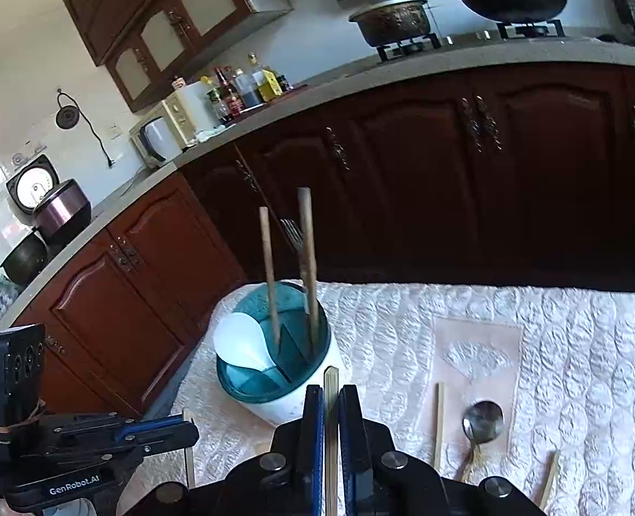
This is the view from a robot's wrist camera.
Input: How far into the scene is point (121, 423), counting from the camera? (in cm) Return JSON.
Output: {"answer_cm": 19.3}
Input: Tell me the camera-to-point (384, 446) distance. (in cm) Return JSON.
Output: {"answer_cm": 8.3}
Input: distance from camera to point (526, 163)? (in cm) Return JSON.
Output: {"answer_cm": 69.9}
